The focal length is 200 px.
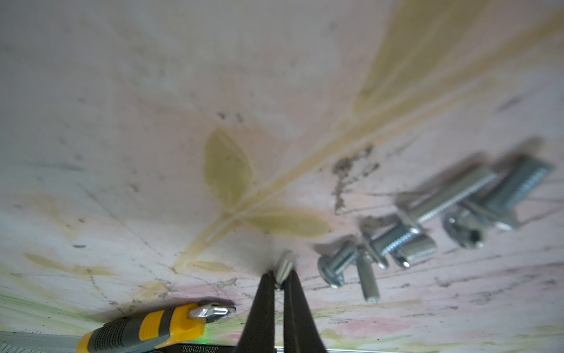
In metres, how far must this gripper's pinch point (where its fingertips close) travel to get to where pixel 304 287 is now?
0.021

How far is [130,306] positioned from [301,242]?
15.1 cm

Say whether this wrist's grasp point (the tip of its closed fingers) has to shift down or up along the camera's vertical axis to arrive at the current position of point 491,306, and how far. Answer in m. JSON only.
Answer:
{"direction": "down", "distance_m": 0.026}

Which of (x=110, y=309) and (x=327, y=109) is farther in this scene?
(x=110, y=309)

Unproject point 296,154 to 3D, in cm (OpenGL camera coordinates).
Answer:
(0.4, 0.4, -4.7)

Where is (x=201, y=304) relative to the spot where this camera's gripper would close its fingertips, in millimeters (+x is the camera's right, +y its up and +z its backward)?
(-52, -33, -39)

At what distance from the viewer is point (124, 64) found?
0.035 m

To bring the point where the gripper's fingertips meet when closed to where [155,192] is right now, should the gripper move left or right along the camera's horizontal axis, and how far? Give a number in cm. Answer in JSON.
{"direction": "left", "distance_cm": 3.6}

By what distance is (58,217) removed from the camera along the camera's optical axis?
0.225 feet

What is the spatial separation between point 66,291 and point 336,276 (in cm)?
16.7

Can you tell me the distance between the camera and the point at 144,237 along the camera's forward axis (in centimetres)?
7.6

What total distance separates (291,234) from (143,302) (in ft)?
0.440

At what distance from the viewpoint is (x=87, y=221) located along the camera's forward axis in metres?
0.069

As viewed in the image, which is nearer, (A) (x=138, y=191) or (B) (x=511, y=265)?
(A) (x=138, y=191)

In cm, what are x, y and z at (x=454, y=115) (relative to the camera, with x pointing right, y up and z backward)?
(3.5, 1.1, -4.0)

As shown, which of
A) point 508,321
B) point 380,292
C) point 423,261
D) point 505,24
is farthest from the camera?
point 508,321

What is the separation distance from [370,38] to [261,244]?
68mm

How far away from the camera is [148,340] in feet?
0.426

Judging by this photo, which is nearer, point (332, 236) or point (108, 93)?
point (108, 93)

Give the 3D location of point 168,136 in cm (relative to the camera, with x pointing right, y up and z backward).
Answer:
(-2.5, 0.8, -4.5)

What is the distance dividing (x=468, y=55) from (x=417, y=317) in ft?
0.570

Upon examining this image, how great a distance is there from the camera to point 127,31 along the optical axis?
32 millimetres

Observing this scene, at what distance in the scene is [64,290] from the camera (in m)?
0.124

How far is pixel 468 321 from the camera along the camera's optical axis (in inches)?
5.77

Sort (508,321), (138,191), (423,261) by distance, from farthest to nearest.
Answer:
1. (508,321)
2. (423,261)
3. (138,191)

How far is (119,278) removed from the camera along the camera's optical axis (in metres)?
0.107

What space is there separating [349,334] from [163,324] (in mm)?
168
